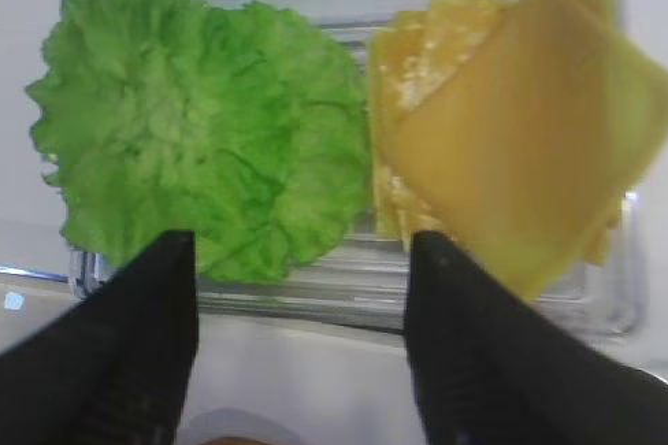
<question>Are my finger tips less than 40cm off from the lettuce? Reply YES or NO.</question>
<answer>YES</answer>
